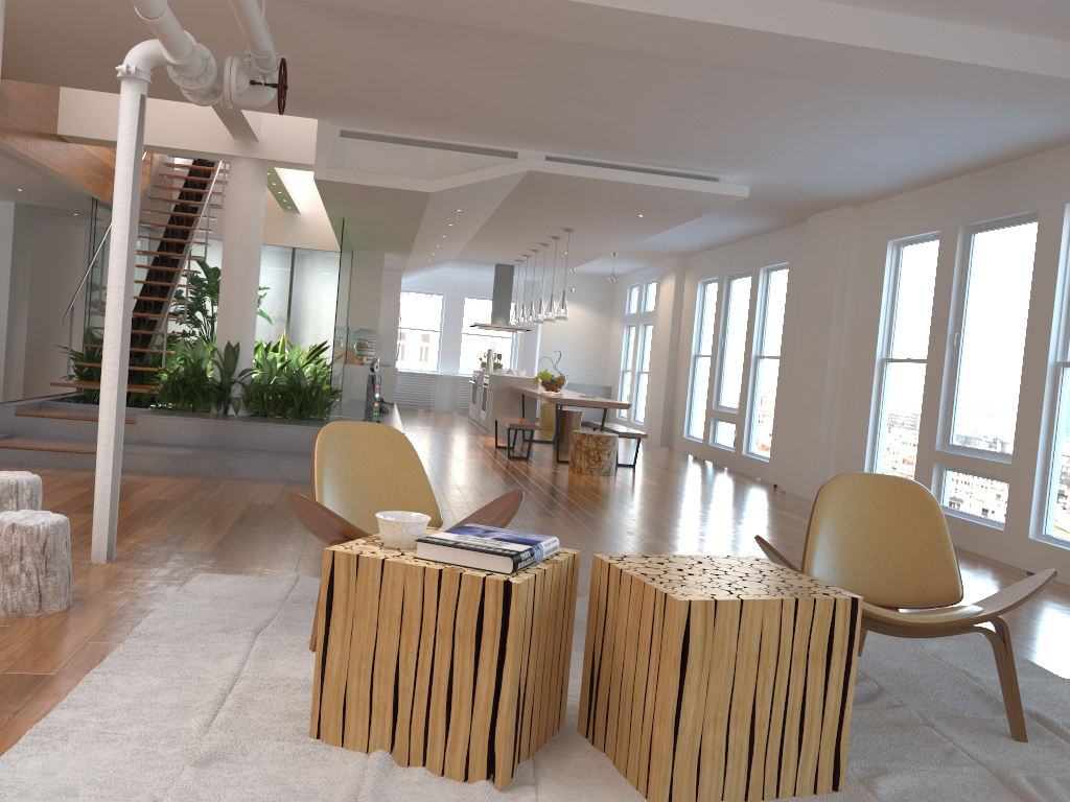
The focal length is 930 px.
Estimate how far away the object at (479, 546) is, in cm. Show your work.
Opposite edges: (420, 537), (547, 557)
Real size: about 34.4 cm
Apparent size = sqrt((547 - 420)^2 + (557 - 537)^2) = 129 px
Depth = focal length * real size / apparent size = 930 * 34.4 / 129 = 248.0 cm
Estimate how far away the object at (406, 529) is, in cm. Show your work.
Opposite edges: (377, 518), (431, 518)
Real size: about 14.8 cm
Apparent size = 431 - 377 = 54 px
Depth = focal length * real size / apparent size = 930 * 14.8 / 54 = 254.9 cm
